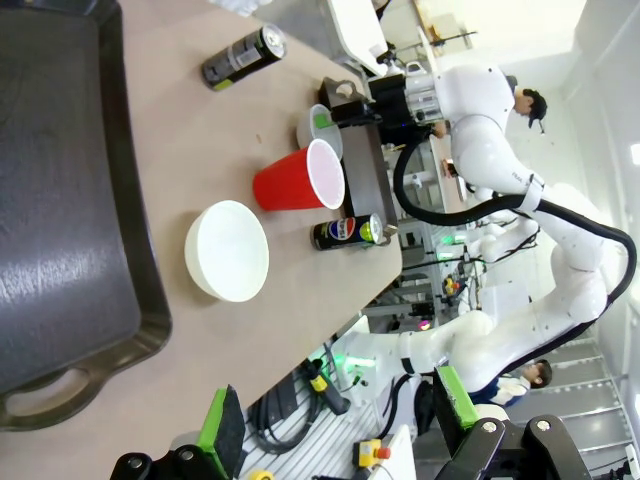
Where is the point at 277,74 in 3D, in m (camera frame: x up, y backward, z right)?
(0.310, -0.607, -0.077)

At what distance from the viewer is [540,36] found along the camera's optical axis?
2.729 metres

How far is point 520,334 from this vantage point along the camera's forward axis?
0.699 m

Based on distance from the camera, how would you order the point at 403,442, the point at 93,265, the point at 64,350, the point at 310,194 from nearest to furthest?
the point at 64,350, the point at 93,265, the point at 310,194, the point at 403,442

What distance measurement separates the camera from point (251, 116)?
52.6cm

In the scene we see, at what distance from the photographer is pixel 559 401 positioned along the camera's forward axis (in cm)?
308.5

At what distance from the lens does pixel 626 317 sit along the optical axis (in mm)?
2873

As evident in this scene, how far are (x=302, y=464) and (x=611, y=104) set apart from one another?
12.669ft

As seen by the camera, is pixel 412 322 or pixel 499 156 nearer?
pixel 499 156

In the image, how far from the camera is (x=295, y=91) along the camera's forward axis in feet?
2.148

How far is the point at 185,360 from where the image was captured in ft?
1.193

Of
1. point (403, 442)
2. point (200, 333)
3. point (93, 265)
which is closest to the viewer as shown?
point (93, 265)

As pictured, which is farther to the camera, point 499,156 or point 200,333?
point 499,156

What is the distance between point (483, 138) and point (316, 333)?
41.0 centimetres

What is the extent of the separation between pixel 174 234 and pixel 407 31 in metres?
3.924

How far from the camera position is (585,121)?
119.03 inches

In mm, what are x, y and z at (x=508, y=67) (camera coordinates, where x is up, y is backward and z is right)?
(1817, -3043, 1925)

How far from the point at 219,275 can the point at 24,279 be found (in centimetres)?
19.7

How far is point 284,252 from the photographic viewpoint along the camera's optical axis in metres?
0.556

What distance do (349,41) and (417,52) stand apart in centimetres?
292.6

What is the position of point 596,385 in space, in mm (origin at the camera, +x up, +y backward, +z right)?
(-1582, -3025, 3130)

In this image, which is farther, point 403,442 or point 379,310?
point 379,310

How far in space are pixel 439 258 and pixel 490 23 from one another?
2578mm
